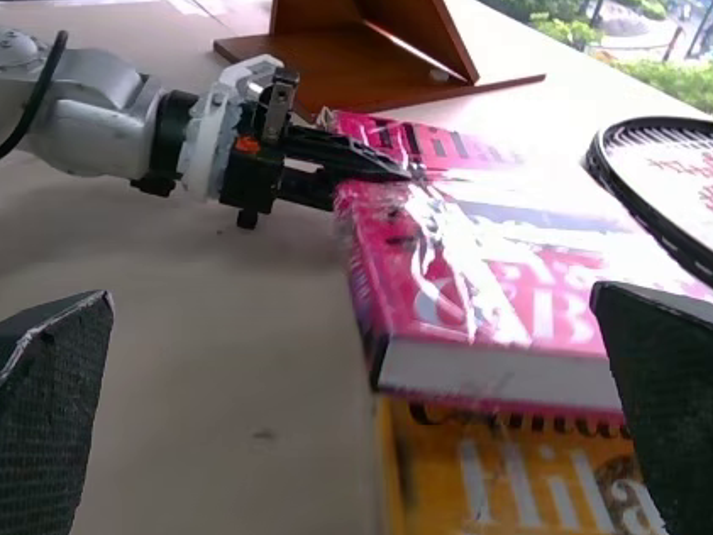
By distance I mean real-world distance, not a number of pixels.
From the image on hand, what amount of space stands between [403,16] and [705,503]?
0.556m

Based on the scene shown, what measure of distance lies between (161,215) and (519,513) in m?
0.252

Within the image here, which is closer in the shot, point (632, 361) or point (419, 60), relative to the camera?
point (632, 361)

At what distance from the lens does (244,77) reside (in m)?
0.340

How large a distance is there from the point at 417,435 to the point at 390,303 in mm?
54

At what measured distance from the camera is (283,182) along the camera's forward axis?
13.64 inches

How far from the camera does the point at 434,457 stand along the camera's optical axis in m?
0.253

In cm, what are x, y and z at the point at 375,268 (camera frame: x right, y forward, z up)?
(0.7, 26.3, 0.0)

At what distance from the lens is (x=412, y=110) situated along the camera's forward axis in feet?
1.814

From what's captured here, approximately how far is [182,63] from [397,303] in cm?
41.1

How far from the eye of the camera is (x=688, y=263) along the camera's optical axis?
395 millimetres

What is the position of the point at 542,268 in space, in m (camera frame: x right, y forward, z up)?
(0.076, 0.286, 0.000)

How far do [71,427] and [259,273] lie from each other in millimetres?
281

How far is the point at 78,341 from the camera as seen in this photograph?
0.085 m

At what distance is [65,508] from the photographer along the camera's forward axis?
0.079 metres

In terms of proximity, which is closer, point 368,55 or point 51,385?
point 51,385

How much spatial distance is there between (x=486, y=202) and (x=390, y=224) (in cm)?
6.3

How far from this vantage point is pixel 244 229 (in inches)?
15.27

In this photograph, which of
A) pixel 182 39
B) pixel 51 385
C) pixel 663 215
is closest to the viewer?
pixel 51 385

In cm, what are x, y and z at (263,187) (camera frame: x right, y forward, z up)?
(-4.7, 33.3, 4.1)

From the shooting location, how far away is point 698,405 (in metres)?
0.081

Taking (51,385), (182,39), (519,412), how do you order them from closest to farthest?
(51,385) → (519,412) → (182,39)

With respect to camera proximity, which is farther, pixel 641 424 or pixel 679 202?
pixel 679 202
